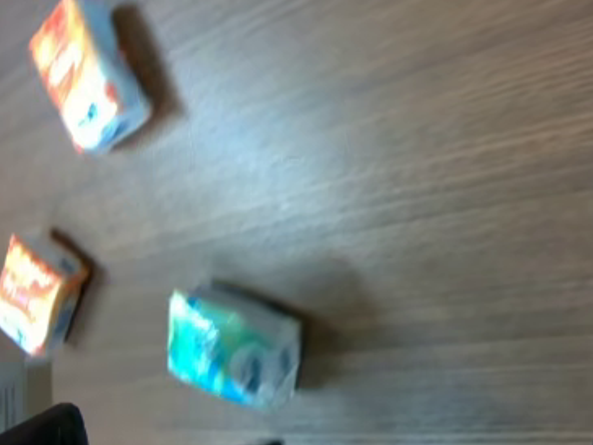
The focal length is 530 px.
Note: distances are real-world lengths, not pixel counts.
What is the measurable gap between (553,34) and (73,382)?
1.258ft

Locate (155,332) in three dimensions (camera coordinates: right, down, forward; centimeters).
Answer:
(-9.2, 7.2, 35.1)

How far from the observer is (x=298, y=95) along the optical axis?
27.5 cm

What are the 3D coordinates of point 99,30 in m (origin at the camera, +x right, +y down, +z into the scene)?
(-0.109, -0.108, 0.307)

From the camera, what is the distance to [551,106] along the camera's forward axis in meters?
0.218

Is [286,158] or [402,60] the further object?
[286,158]

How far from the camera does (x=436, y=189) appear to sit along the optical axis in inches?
9.75

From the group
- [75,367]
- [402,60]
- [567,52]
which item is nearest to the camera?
[567,52]

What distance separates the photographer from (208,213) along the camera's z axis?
31.5cm

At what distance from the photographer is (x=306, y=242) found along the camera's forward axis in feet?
0.939

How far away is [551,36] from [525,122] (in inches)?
1.43

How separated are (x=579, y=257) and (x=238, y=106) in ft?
0.620

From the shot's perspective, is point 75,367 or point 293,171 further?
point 75,367

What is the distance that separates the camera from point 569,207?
0.220 metres

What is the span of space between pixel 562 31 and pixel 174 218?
0.758 feet

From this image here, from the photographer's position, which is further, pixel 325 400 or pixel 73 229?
pixel 73 229

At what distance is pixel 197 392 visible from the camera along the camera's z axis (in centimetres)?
34.2

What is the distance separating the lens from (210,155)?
1.011ft

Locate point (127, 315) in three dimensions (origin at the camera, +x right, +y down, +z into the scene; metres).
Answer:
(-0.112, 0.063, 0.361)

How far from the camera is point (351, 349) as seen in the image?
283 millimetres

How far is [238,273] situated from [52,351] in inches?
7.37

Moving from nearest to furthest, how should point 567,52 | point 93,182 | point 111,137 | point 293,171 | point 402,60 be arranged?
point 567,52, point 402,60, point 293,171, point 111,137, point 93,182

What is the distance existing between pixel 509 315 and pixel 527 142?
0.264ft
